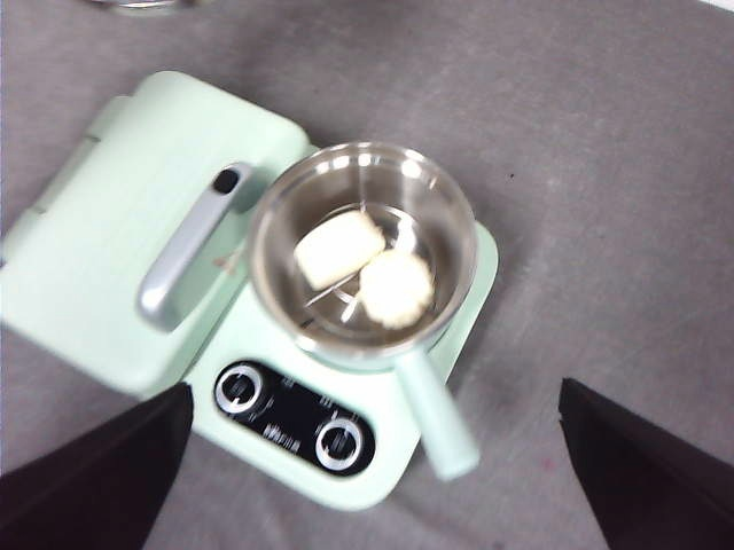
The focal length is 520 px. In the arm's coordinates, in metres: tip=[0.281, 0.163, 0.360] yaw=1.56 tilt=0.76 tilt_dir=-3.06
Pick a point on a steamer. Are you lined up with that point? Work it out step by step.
Steamer: pixel (344, 172)
Going straight down, the gripper lands at: (406, 454)
Offset right in the image: about -0.041 m
Offset up in the image: about 0.189 m
Image right, in the arm's axes = (cos(yaw), sin(yaw)) = (cos(1.56), sin(1.56)) = (0.011, 1.000)
Image up, in the arm's axes = (-sin(yaw), cos(yaw)) = (-1.000, 0.011)
Move = offset right * image right + offset up * image up = -0.041 * (0.011, 1.000) + 0.189 * (-1.000, 0.011) = (-0.189, -0.039) m
Target = tip + move = (0.281, 0.163) + (-0.189, -0.039) = (0.092, 0.124) m
Distance to move = sqrt((-0.189)^2 + (-0.039)^2) = 0.193 m
Lined up (within 0.02 m)? 0.193 >= 0.02, so no
